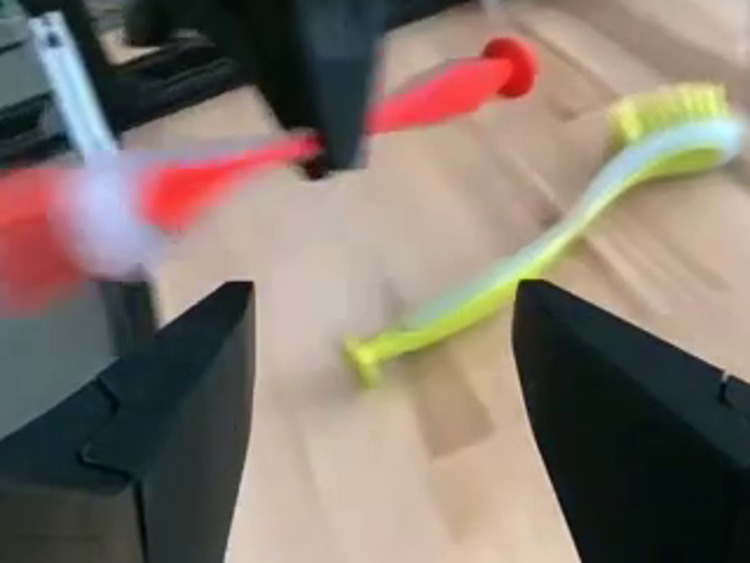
range to the red brush handle at (181, 188) from gripper tips ... 12.4 centimetres.
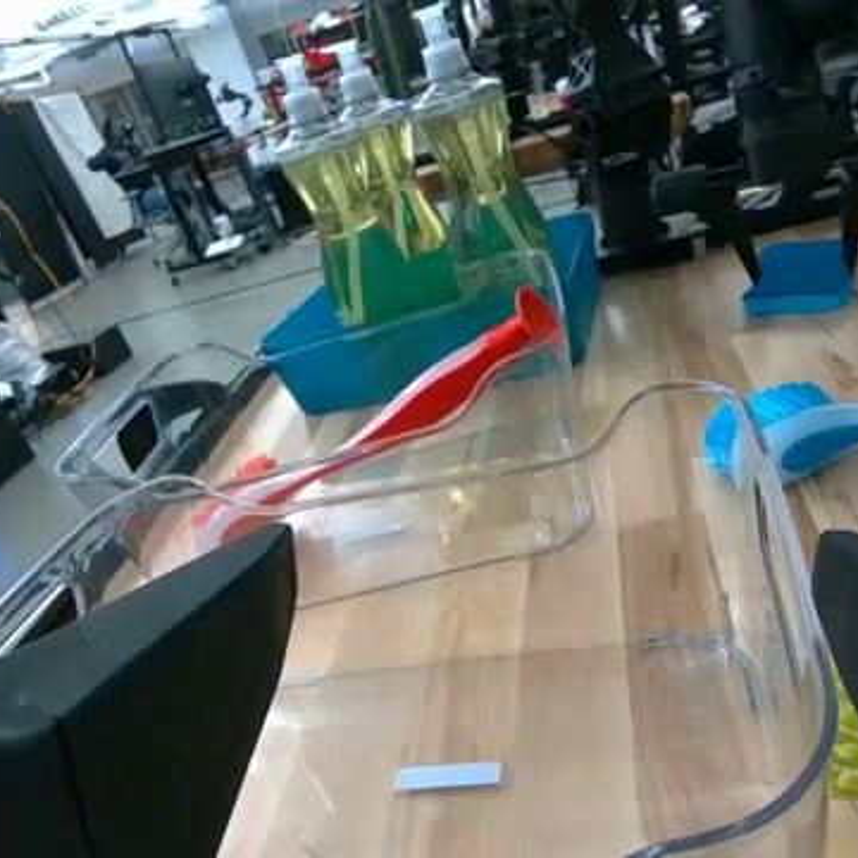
range to the red brush at (434, 401) from gripper tips ... 25.7 centimetres.
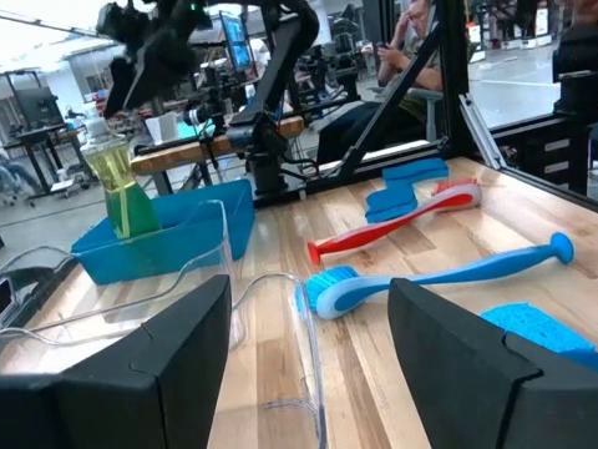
range to the teal brush at (340, 288) from gripper tips ... 30.0 centimetres.
